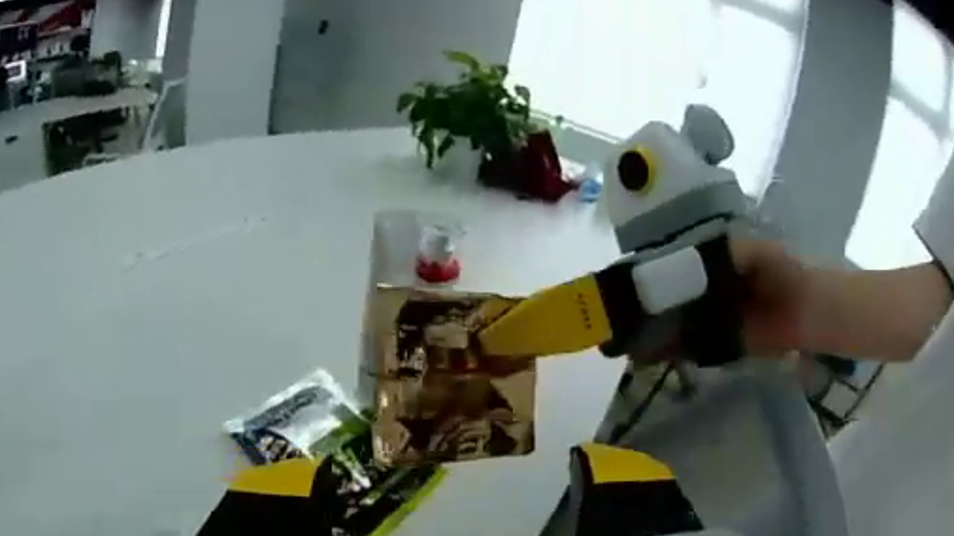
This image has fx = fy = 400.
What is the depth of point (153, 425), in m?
0.27
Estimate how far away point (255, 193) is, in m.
0.75
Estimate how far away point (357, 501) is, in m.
0.27
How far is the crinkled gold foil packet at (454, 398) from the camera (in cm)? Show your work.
Actual size: about 5.9 cm
Opposite edges: (451, 293), (456, 459)
Apparent size = sqrt((456 - 451)^2 + (459 - 293)^2) = 166 px
Depth = focal length * actual size / apparent size = 400 * 5.9 / 166 = 14.2 cm
